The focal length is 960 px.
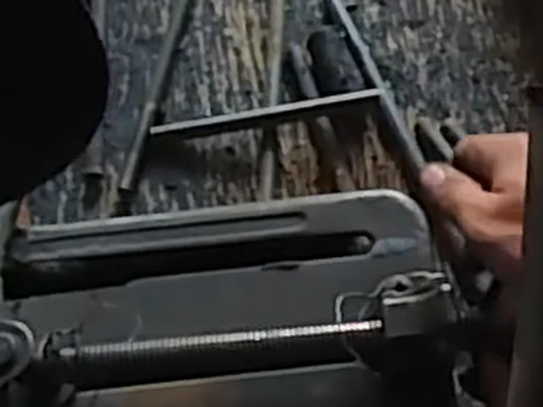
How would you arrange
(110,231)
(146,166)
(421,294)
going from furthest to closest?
(146,166)
(110,231)
(421,294)

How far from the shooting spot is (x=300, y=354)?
0.490m

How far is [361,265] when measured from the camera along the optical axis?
1.720ft

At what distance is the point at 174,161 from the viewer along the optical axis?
0.631 meters

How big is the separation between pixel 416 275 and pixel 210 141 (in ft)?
0.612

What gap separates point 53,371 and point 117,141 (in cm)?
20.2

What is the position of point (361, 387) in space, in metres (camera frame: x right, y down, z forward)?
(0.047, 0.095, 0.502)

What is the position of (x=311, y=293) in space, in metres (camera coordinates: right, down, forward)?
(0.022, 0.048, 0.522)

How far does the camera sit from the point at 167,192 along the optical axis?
0.620m

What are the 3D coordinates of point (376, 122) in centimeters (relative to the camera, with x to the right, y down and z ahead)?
(6.9, -5.3, 62.3)

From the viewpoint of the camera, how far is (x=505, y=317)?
0.463m

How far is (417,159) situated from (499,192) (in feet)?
0.621

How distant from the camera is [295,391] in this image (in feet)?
1.657

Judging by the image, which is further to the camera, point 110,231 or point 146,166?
point 146,166

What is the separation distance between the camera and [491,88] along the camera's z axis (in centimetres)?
62.9

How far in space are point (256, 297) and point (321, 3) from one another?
9.41 inches

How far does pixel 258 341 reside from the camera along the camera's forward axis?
0.481 metres

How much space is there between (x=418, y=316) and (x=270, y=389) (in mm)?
99

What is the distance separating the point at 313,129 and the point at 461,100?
0.100 metres

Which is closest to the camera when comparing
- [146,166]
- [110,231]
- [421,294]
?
[421,294]

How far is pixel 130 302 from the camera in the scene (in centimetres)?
52.2

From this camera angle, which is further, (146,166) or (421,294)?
(146,166)
